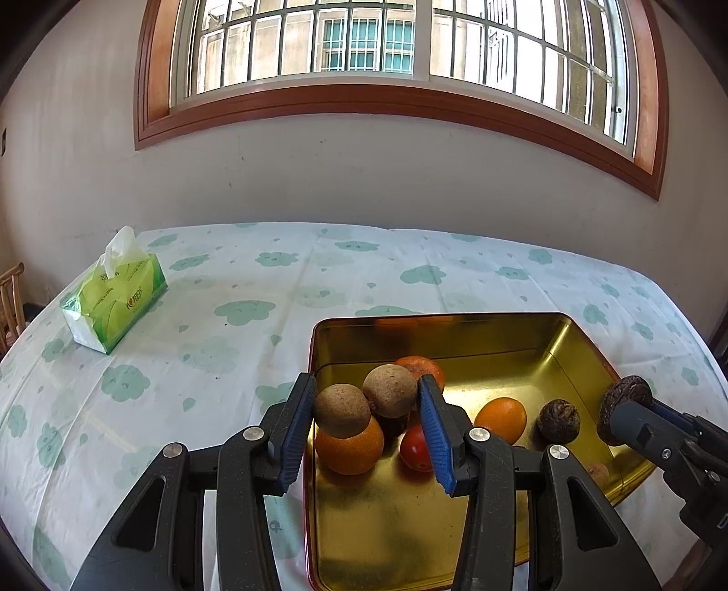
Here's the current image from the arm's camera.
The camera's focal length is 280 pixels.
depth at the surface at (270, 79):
517 mm
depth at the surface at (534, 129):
438 mm
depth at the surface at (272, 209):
606 mm
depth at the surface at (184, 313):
273 mm
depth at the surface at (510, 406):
160 mm
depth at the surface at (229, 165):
544 mm
